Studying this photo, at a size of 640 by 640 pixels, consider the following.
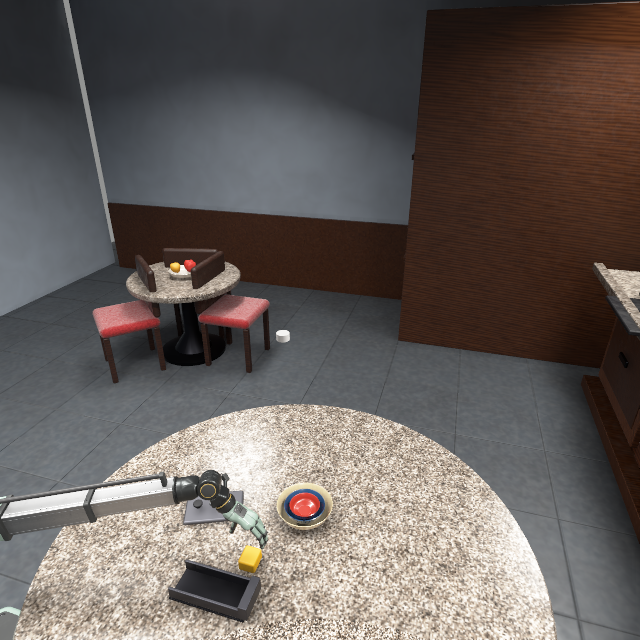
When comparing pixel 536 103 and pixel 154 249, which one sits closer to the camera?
pixel 536 103

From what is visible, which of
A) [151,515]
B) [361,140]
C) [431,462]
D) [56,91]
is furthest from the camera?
[56,91]

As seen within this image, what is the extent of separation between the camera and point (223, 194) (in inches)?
224.50

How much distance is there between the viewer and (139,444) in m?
3.269

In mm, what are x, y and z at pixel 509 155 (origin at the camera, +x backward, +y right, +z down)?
(-3677, 1498, -1301)

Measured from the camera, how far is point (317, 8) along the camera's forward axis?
4.576 meters

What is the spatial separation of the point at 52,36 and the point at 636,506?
7014 millimetres

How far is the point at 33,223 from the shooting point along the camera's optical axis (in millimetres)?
5382

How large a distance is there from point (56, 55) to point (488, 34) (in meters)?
4.828

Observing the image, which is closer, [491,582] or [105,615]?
[105,615]

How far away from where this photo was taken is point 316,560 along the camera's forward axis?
5.245 feet

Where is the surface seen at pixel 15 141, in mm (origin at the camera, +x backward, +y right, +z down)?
(-5038, -3298, -1933)

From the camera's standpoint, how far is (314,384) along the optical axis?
395.0 centimetres

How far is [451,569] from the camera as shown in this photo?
157.0cm

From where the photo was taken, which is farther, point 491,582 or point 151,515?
point 151,515

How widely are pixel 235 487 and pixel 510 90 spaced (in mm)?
3391

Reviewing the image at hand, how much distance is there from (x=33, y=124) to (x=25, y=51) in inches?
28.80

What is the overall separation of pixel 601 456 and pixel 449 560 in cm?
216.2

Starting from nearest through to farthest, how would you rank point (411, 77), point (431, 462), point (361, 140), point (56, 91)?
point (431, 462)
point (411, 77)
point (361, 140)
point (56, 91)

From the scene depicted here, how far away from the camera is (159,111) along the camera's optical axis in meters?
5.489

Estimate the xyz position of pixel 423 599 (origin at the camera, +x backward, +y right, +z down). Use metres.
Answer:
(-1.477, 0.329, 0.887)

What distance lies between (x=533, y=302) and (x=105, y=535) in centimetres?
371.8

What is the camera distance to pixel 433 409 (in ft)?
11.950
